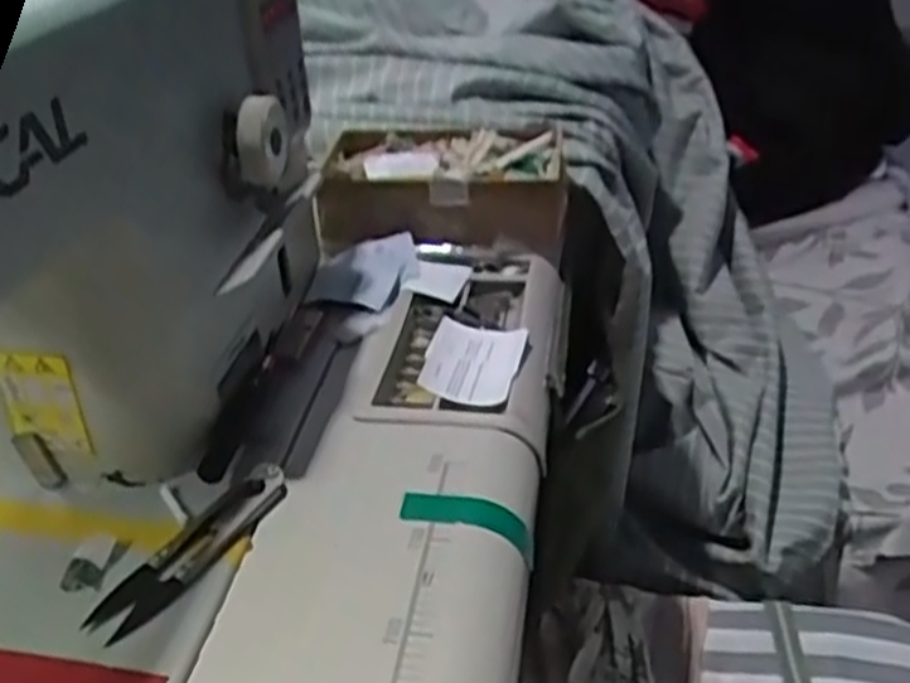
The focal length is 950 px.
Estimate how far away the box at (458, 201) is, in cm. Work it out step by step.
Edges: (316, 193), (568, 193)
Physical size ≈ 16.9 cm
Apparent size = 568 - 316 = 252 px
Depth = focal length × physical size / apparent size = 950 × 16.9 / 252 = 63.7 cm
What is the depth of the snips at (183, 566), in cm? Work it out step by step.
Edges: (93, 630), (279, 468)
Physical size ≈ 10.3 cm
Apparent size = √((279 - 93)² + (630 - 468)²) = 247 px
Depth = focal length × physical size / apparent size = 950 × 10.3 / 247 = 39.6 cm
